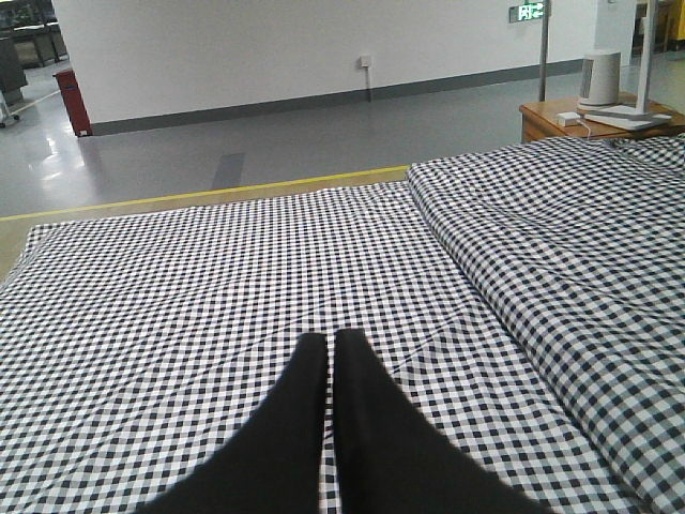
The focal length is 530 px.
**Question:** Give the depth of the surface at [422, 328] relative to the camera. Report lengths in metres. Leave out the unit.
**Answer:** 0.869

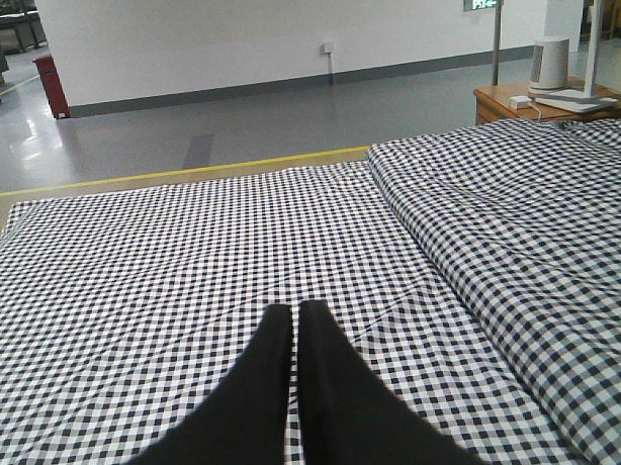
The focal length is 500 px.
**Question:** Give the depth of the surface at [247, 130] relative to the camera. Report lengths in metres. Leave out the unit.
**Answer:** 3.663

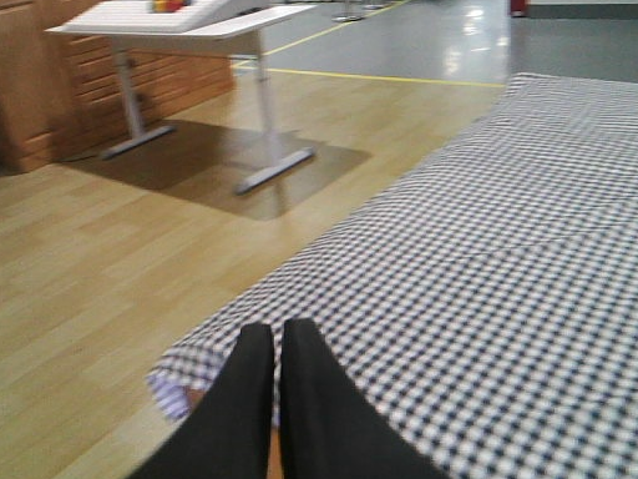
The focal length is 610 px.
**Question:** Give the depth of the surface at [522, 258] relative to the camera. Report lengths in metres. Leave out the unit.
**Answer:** 1.039

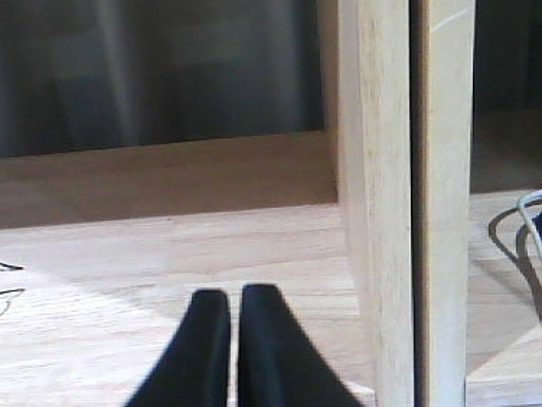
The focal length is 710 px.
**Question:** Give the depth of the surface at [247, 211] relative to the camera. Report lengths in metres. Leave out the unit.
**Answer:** 0.501

